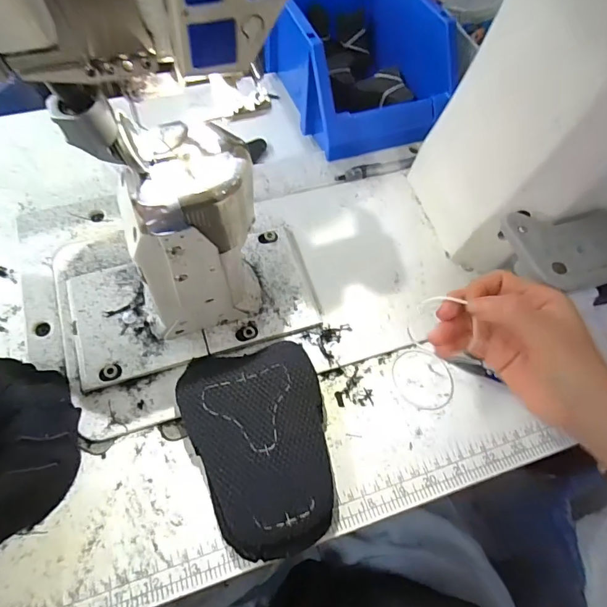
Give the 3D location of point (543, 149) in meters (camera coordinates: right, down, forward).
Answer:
(0.165, -0.107, 0.305)

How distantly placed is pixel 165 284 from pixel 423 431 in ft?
0.75

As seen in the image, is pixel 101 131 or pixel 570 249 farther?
pixel 570 249

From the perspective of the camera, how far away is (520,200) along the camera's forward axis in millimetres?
342

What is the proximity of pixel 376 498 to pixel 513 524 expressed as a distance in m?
0.30

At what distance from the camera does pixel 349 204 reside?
0.43m

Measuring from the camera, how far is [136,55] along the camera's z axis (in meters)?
0.14

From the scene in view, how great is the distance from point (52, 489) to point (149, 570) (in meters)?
0.09

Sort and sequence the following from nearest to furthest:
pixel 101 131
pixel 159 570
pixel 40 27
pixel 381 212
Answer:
1. pixel 40 27
2. pixel 101 131
3. pixel 159 570
4. pixel 381 212

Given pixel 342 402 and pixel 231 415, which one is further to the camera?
pixel 342 402

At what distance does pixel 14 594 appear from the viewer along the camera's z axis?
0.28 m

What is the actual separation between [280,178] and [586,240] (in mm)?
276

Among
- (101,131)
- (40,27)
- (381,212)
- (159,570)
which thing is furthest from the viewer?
(381,212)

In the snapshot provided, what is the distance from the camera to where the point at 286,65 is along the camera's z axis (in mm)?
554

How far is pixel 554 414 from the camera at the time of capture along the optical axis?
289 mm

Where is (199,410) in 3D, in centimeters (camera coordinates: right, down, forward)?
(-7.8, 7.9, 32.0)

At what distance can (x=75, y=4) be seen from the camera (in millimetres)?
120

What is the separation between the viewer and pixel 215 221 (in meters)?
0.24

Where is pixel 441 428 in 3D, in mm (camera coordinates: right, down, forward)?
(110, 99, 352)

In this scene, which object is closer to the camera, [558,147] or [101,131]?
[101,131]

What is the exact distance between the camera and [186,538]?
30.2 cm

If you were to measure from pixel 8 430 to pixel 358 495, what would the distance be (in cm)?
23.3

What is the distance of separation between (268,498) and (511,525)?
376 mm
